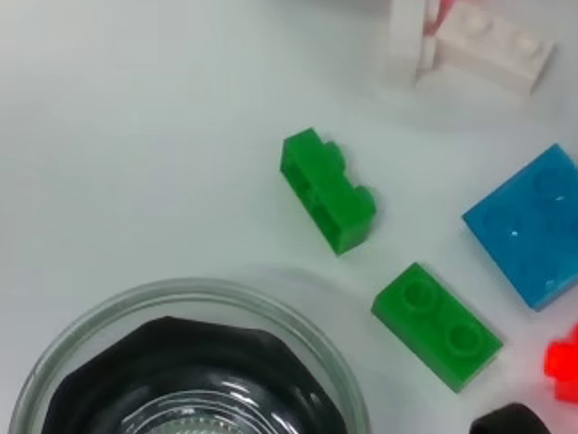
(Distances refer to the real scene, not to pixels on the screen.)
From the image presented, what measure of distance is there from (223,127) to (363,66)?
4.6cm

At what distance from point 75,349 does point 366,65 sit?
0.135 meters

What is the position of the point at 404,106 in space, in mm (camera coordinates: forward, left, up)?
(315, -33, 32)

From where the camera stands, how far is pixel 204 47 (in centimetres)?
32.2

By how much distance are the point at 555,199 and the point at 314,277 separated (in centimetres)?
6.5

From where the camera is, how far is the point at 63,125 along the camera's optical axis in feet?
1.010

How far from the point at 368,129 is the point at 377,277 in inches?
1.83

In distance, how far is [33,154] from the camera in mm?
303

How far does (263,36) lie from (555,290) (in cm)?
11.6

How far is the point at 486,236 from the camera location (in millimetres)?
281

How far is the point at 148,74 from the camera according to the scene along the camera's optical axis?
0.317m

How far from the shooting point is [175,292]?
0.237 metres

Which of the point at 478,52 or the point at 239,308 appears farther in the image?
the point at 478,52

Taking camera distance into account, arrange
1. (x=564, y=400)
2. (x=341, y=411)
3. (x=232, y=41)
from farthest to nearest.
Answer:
(x=232, y=41)
(x=564, y=400)
(x=341, y=411)

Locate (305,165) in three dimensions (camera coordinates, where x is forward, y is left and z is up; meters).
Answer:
(0.287, -0.004, 0.014)

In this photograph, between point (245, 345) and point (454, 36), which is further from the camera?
point (454, 36)

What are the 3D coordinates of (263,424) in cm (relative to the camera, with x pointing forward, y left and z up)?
(25.6, 0.6, -4.9)

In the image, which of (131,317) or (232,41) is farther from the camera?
(232,41)

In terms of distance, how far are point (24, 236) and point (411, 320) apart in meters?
0.106

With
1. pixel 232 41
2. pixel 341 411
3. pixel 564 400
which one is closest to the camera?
pixel 341 411

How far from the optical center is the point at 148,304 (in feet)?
0.777

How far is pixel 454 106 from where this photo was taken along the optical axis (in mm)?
315

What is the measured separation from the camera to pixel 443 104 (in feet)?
1.035
